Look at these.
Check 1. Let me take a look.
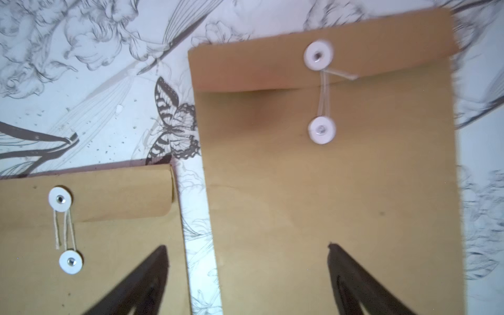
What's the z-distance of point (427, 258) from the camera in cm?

17.7 cm, roughly.

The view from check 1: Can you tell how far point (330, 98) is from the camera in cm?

I'd say 17.0 cm.

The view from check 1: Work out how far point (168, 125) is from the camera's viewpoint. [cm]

Point (168, 125) sits about 17.7 cm away.

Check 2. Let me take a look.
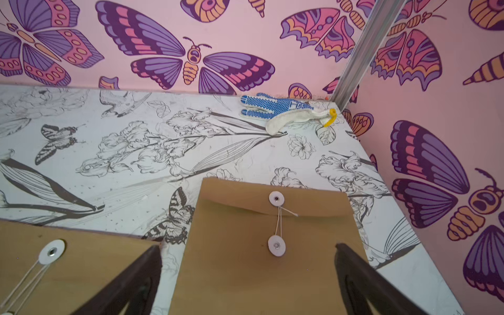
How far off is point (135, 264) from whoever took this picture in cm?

Depth: 7.8 cm.

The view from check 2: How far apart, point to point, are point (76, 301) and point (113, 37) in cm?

That's roughly 43.4 cm.

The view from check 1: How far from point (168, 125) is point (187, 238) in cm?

Approximately 11.0 cm.

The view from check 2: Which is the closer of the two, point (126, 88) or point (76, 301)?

Pretty sure it's point (76, 301).

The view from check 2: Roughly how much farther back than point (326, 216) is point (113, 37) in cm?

11.1 cm.

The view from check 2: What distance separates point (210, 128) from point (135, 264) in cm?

About 30.4 cm apart.

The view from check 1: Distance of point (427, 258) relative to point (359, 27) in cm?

It's about 22.0 cm.

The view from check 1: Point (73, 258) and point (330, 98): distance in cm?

Around 30.6 cm.

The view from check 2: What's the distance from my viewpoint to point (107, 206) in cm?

Looks like 24.9 cm.

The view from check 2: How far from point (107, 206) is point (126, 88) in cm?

Around 32.1 cm, point to point.

